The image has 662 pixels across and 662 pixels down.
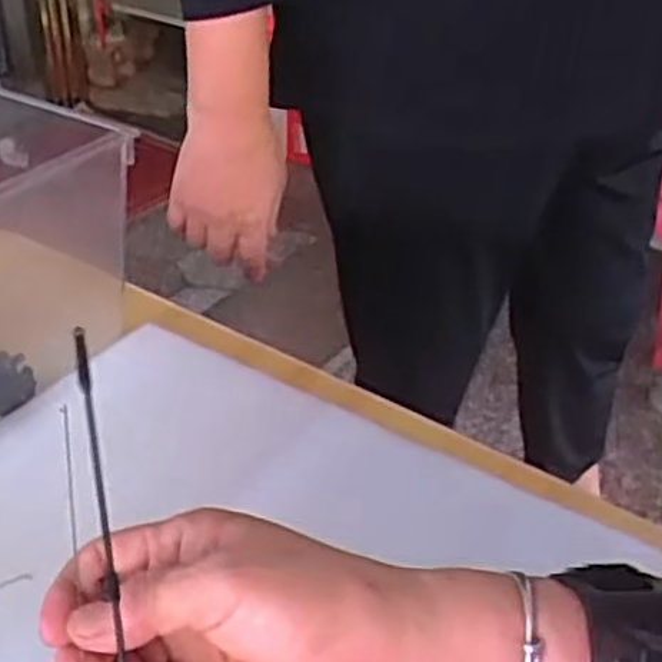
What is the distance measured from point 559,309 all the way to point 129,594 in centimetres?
78.6

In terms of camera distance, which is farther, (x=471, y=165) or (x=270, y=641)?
(x=471, y=165)

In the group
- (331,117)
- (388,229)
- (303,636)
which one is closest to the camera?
(303,636)

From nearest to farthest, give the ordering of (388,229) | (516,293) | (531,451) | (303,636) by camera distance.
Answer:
(303,636)
(388,229)
(516,293)
(531,451)

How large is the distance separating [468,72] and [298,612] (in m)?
0.584

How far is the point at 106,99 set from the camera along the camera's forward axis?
2.705m

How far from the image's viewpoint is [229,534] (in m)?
0.341

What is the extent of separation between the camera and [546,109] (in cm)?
84.6

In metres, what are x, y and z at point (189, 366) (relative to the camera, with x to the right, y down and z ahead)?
(-0.085, 0.021, 0.568)

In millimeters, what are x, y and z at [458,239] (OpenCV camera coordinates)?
(116, -85, 908)

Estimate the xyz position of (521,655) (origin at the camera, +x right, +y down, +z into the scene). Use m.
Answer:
(0.065, 0.111, 0.335)

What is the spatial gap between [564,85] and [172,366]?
45.3 centimetres

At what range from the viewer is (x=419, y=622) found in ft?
1.080

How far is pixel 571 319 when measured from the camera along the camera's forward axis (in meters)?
1.064

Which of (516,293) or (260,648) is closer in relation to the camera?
(260,648)

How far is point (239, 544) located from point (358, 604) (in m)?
0.046

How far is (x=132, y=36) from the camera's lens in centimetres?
274.5

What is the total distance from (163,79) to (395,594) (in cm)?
259.7

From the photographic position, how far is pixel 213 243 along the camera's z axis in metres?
0.771

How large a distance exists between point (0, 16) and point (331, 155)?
6.856 feet

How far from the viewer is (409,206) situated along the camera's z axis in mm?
872

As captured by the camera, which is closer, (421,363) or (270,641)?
(270,641)

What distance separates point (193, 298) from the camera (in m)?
1.947
